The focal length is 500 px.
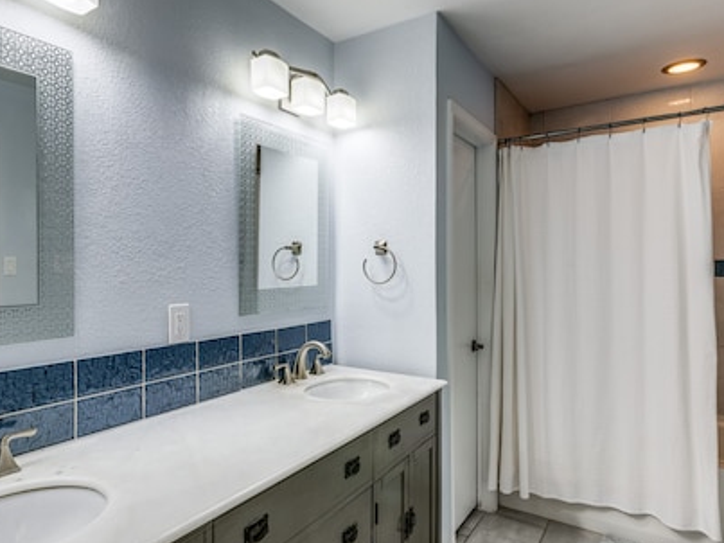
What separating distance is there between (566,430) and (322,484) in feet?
5.87

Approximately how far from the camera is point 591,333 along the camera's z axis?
8.47ft

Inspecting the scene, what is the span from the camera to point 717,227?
3087 millimetres

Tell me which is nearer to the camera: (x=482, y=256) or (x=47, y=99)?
(x=47, y=99)

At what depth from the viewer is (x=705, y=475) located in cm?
232

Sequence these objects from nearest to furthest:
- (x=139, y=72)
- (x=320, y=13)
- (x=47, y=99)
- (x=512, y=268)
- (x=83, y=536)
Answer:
(x=83, y=536)
(x=47, y=99)
(x=139, y=72)
(x=320, y=13)
(x=512, y=268)

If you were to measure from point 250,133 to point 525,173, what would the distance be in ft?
5.13

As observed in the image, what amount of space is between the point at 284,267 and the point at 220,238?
1.20ft

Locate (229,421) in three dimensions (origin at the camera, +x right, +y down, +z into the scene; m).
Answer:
(-0.40, 0.44, 1.44)

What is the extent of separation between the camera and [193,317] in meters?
1.61

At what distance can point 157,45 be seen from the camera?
1.49m

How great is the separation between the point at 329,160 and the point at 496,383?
59.0 inches

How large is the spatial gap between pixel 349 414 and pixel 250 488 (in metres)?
0.55

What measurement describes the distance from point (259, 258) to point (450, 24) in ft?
4.42

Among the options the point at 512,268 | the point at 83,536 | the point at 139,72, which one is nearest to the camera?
the point at 83,536

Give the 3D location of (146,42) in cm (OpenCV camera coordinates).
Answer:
(-66, -69, 145)

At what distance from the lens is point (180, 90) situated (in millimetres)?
1561

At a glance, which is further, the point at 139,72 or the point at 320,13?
the point at 320,13

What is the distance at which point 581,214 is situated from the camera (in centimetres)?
261

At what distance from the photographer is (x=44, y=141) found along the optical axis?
3.92ft

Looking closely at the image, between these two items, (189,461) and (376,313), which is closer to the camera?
(189,461)

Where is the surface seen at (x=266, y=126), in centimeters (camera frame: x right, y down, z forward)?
(-38, -57, 192)

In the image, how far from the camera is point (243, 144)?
1807 mm
